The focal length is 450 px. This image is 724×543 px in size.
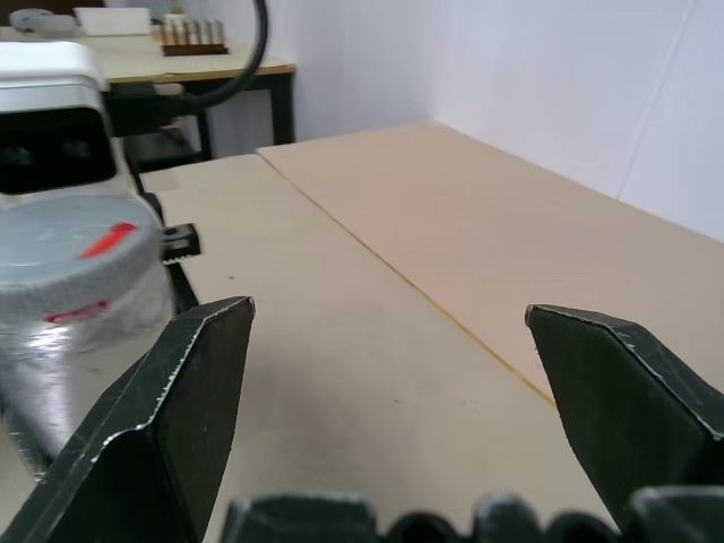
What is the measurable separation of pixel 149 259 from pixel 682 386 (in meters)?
0.104

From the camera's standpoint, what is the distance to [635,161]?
64.1 centimetres

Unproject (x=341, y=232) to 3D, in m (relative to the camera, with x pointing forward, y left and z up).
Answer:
(0.531, 0.017, 0.044)

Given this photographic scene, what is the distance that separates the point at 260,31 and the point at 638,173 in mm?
644

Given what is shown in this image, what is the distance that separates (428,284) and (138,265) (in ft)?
1.216

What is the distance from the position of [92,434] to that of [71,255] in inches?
2.09

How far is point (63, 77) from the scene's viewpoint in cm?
13.7

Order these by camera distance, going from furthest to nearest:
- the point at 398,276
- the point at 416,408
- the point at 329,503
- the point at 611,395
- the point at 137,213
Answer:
the point at 398,276
the point at 416,408
the point at 137,213
the point at 611,395
the point at 329,503

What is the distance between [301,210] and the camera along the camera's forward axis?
1.883ft

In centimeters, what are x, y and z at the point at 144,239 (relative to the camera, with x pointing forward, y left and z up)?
(10.6, 5.0, 0.7)

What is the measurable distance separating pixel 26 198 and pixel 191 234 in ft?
0.207

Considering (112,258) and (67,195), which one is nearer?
(112,258)

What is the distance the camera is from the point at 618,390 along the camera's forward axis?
0.232 feet

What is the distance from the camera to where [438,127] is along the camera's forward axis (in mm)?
906

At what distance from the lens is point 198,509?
6.8cm

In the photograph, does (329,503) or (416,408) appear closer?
(329,503)

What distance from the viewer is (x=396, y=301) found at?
42.3 centimetres

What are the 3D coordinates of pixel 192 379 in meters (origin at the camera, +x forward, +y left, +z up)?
(0.067, 0.024, -0.016)

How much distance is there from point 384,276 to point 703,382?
396mm

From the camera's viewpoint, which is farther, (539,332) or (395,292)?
(395,292)

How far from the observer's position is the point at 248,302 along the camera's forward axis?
3.94 inches

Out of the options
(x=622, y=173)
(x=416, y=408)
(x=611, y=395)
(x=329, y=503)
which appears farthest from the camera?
(x=622, y=173)

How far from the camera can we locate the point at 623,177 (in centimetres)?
66.0
